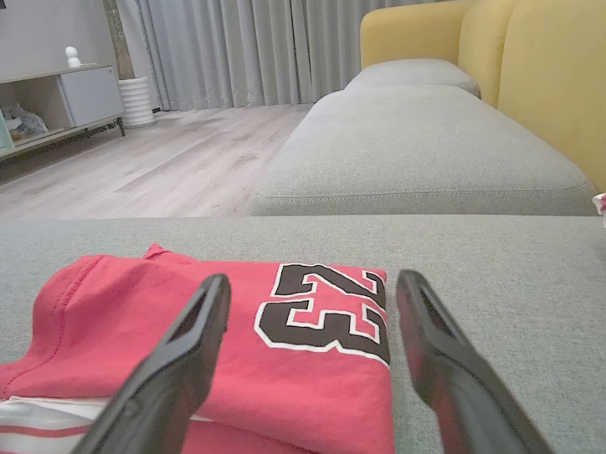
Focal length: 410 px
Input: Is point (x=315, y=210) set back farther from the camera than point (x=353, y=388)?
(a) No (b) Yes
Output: (b)
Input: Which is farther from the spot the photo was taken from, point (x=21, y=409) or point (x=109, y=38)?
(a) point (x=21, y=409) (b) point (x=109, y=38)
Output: (b)
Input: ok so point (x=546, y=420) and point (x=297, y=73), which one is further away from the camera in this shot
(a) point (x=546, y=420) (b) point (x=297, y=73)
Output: (b)
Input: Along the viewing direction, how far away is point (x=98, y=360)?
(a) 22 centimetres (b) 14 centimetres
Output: (a)
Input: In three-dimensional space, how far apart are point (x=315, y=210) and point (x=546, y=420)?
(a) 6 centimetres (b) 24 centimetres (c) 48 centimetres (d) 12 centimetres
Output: (c)
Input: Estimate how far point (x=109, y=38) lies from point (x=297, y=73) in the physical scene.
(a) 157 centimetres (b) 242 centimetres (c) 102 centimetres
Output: (a)
